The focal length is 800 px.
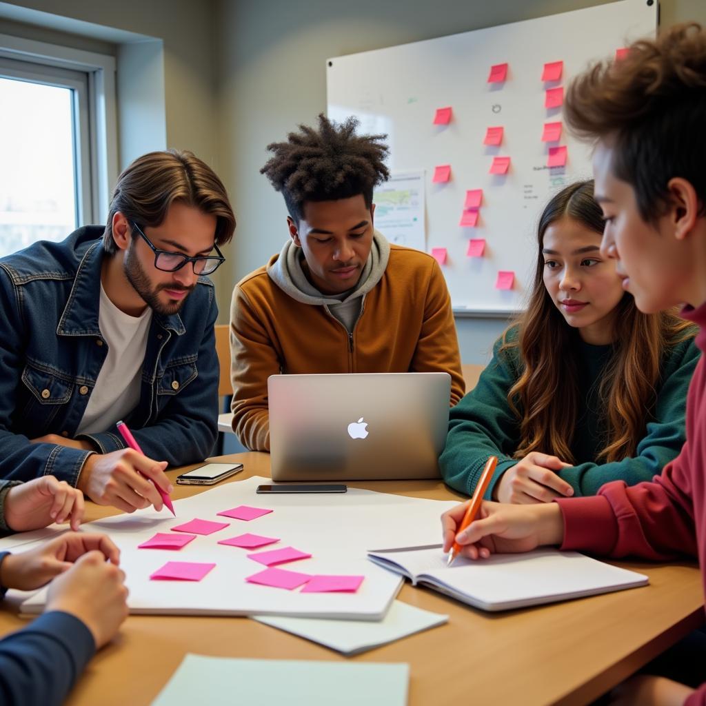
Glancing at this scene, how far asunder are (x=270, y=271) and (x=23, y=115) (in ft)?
7.75

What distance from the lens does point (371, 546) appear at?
113cm

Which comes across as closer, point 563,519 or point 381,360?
point 563,519

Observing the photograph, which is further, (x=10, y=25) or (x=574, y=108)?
(x=10, y=25)

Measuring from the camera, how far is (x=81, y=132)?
4.03 m

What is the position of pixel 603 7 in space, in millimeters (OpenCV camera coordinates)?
(928, -1280, 2945)

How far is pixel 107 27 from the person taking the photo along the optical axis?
3.69 metres

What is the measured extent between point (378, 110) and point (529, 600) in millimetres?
3054

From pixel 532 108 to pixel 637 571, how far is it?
2.49 m

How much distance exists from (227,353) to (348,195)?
1200 millimetres

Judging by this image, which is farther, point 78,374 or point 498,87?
point 498,87

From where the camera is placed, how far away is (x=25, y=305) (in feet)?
5.05

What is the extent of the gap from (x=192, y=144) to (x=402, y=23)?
1.27 meters

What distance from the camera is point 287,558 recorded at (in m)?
1.07

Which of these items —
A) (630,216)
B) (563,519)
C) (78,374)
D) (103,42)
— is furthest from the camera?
(103,42)

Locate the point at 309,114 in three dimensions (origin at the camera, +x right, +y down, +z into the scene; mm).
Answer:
(-217, -1180, 3941)

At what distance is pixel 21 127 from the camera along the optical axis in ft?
12.4

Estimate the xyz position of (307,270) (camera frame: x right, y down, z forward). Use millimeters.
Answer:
(-118, -215, 2080)

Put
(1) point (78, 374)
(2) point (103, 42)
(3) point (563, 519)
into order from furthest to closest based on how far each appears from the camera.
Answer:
1. (2) point (103, 42)
2. (1) point (78, 374)
3. (3) point (563, 519)

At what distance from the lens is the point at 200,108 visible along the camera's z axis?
4.19 m

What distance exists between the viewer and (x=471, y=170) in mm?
3377

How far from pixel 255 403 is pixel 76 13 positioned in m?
2.50

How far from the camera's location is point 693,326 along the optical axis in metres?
1.44
